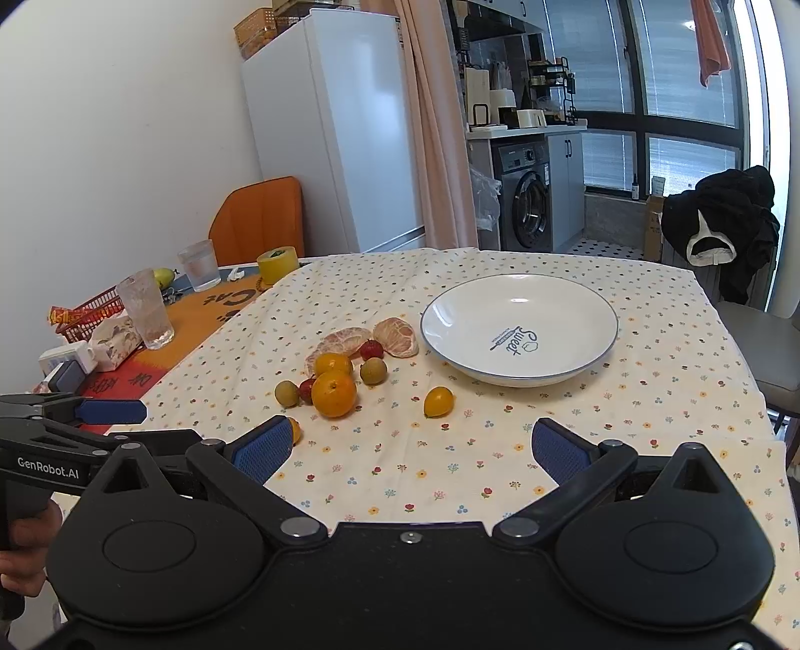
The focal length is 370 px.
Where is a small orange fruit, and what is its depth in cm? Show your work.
Position in the image: (326, 362)
Edges: (314, 365), (351, 362)
Apparent size = sqrt((351 - 314)^2 + (365 - 362)^2) = 37 px
True size ≈ 3.8 cm
Distance from the camera = focal length * true size / apparent size = 370 * 3.8 / 37 = 38.0 cm
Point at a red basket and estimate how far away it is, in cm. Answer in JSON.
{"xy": [104, 305], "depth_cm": 57.0}
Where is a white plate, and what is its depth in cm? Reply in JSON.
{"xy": [506, 330], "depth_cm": 41.6}
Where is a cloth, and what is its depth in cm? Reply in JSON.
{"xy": [673, 382], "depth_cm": 29.5}
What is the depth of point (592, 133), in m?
2.311
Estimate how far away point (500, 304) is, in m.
0.448
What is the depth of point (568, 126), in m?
2.043
